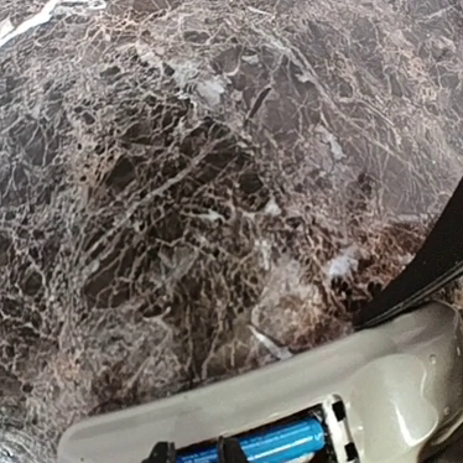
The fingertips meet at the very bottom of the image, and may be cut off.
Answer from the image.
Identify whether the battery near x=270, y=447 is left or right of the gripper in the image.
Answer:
right
